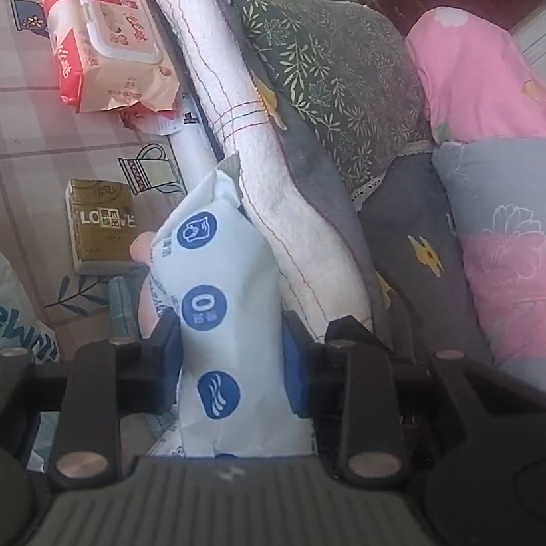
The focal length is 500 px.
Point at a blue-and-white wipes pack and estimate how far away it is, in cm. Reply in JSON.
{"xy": [225, 315], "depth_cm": 13.7}
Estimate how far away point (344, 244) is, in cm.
45.2
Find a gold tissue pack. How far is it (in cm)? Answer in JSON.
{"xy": [102, 222], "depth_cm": 36.9}
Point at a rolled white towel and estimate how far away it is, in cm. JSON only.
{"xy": [225, 82], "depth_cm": 47.0}
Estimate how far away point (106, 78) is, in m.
0.425
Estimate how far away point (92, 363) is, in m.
0.091
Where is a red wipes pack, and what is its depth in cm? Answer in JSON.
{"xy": [104, 48], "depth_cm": 42.7}
